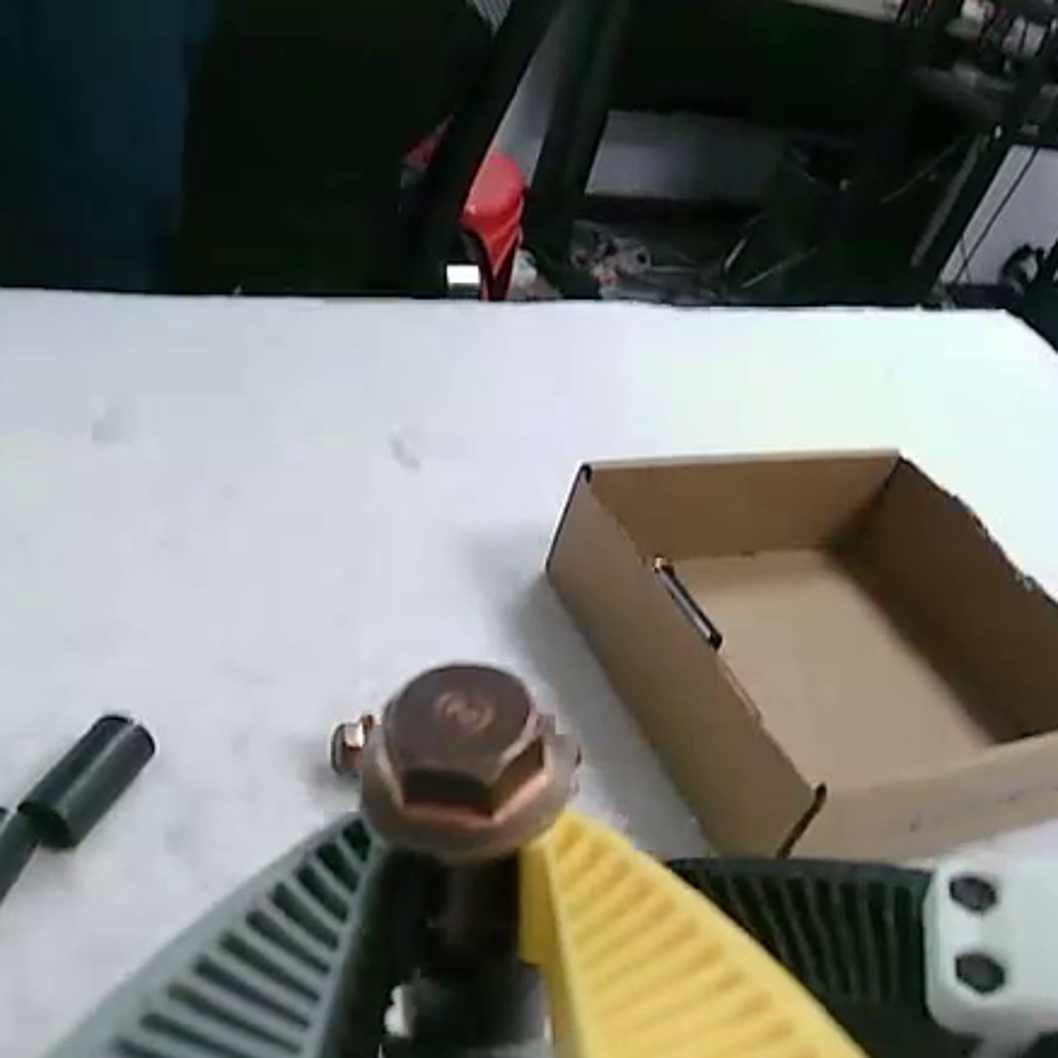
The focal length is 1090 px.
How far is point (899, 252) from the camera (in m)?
2.10
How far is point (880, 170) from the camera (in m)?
1.99
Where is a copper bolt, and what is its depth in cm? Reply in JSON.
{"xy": [462, 766], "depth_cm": 10.5}
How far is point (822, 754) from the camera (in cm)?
36.7
